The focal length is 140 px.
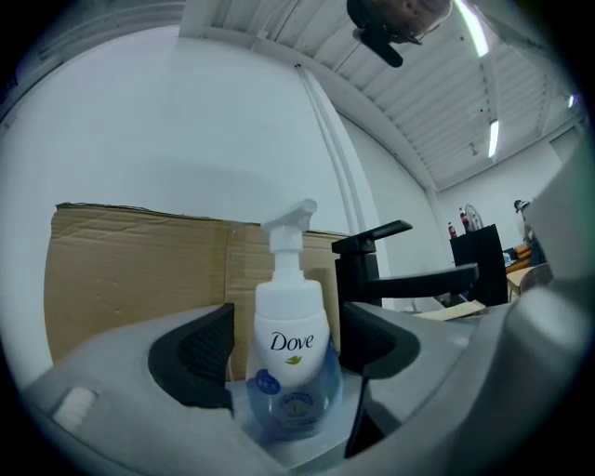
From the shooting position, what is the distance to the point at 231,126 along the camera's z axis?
26.6 centimetres

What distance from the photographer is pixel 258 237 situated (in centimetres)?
18.3

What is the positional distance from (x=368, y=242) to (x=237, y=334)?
0.188m

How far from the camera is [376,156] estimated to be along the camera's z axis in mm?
1302

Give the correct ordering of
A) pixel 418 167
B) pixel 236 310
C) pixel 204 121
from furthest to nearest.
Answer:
pixel 418 167 → pixel 204 121 → pixel 236 310

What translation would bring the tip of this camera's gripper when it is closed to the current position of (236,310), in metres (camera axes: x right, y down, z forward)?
(-0.076, 0.031, 0.033)

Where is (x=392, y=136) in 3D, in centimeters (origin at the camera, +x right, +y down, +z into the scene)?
(144.9, -151.0, 159.1)

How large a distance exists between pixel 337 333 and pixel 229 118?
1.692 ft

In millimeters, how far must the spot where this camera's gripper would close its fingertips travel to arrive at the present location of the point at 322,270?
112

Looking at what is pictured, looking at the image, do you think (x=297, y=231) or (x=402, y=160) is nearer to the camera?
(x=297, y=231)

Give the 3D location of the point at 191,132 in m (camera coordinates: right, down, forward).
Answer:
(-0.218, -0.219, 0.213)

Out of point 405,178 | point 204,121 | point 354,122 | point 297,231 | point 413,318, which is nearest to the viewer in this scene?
point 413,318

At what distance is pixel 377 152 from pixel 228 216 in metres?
1.887

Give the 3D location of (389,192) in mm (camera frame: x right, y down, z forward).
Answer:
(871, -411, 1146)

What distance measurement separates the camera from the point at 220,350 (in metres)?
0.065

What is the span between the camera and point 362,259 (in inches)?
6.02

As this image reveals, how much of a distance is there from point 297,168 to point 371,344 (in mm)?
346

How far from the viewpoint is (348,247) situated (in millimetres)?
163

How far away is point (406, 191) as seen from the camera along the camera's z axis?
154.7 cm

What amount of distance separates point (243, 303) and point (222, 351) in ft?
0.276

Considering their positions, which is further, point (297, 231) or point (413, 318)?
point (297, 231)

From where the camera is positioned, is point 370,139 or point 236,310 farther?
point 370,139

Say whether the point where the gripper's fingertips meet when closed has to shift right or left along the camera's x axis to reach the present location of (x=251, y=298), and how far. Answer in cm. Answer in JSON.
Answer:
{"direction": "left", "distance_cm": 6.1}

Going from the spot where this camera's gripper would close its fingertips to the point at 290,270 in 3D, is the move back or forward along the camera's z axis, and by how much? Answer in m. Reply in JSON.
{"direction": "back", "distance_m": 0.025}

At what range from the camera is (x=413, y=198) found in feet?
5.462

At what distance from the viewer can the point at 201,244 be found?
147 millimetres

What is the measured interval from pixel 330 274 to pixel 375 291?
0.096m
